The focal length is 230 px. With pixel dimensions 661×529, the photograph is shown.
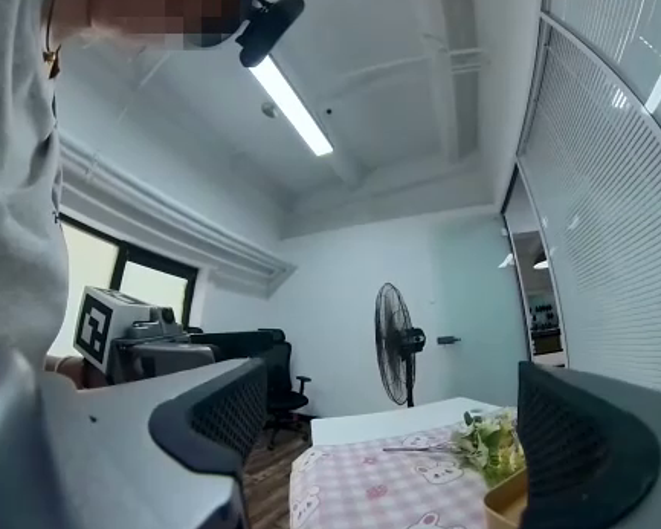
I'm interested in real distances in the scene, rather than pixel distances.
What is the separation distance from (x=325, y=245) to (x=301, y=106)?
1773 millimetres

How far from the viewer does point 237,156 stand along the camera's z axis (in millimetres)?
2995

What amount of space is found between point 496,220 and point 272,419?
3548 millimetres

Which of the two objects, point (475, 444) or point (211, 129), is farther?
point (211, 129)

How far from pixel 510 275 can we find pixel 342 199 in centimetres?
243.8

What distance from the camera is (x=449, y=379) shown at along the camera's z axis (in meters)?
1.950

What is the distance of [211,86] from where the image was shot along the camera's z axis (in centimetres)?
203.4

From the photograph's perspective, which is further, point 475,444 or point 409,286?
point 409,286

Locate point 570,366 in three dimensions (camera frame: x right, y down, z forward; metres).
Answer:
(1.371, 0.656, 0.855)

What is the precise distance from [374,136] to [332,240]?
1476 millimetres

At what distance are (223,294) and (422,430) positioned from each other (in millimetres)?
2751

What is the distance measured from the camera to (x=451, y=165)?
8.689 feet

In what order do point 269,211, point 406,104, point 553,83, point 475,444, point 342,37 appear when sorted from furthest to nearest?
point 269,211 → point 406,104 → point 342,37 → point 553,83 → point 475,444

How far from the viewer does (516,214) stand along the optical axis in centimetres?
194.1

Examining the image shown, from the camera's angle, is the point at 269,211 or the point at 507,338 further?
the point at 269,211

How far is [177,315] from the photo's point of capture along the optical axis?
8.502ft

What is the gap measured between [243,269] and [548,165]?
3309 millimetres

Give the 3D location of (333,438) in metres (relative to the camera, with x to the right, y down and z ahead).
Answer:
(-0.013, 0.480, 0.573)

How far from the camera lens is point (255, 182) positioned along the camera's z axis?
328.4 cm

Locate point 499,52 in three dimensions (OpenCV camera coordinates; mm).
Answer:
(1164, -1601, 1013)

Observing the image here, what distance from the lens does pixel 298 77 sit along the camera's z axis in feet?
6.270

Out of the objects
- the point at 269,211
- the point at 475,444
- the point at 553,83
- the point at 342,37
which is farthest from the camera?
the point at 269,211

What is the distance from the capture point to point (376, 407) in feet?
7.326
